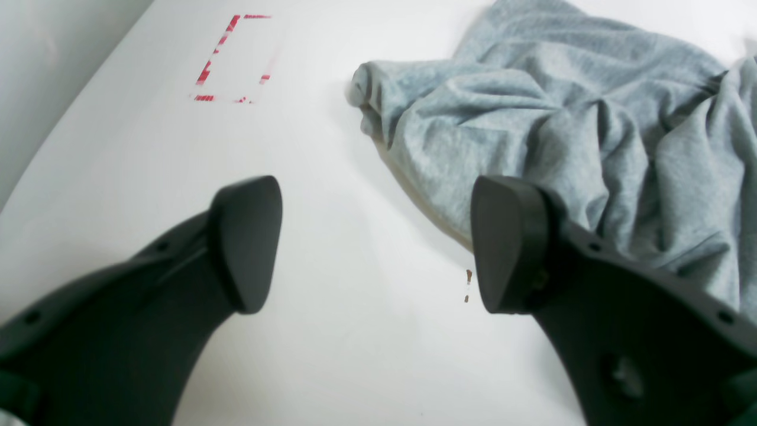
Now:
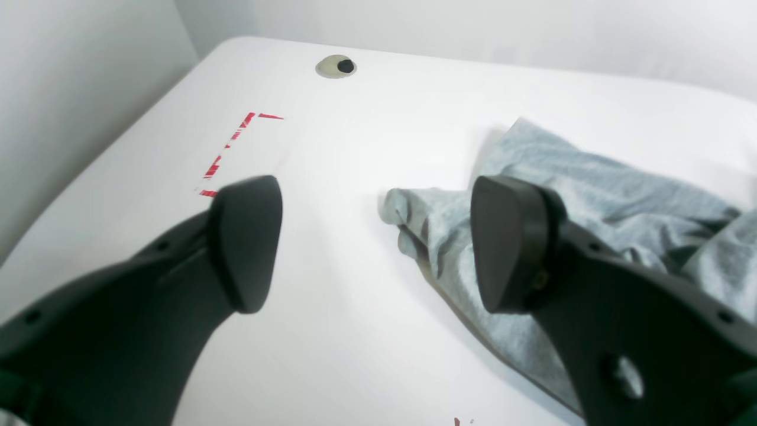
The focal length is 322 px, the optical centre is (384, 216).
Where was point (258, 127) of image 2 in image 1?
[245, 28]
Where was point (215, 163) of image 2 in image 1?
[205, 69]
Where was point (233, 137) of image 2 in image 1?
[220, 42]
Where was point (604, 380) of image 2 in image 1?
on the gripper
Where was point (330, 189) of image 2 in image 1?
[322, 80]
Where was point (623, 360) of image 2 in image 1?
on the gripper
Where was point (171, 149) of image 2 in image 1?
[161, 59]
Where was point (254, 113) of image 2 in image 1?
[239, 16]
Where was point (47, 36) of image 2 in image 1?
out of view
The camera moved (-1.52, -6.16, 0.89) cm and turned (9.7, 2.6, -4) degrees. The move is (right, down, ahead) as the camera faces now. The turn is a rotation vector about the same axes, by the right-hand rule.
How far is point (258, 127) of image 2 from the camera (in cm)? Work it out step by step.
In image 1: (245, 28)
Lens distortion: small
With the camera's turn undone = (245, 28) rotated by (-9.7, -2.6, 4) degrees = (250, 84)
Disparity in y = 84 - 127 = -43 px
Pixels from centre = 84 - 216 = -132 px
Depth = (focal length * move down - pixels from centre * move ahead) / disparity = (322 * (-6.16) - (-132) * 0.89) / (-43) = (-1983.52 - (-117.48)) / (-43) = -1866.04 / (-43) = 43.4 cm
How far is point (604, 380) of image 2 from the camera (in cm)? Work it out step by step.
In image 1: it moves with the camera, so can't triangulate
Depth by eye ~ 6.4 cm
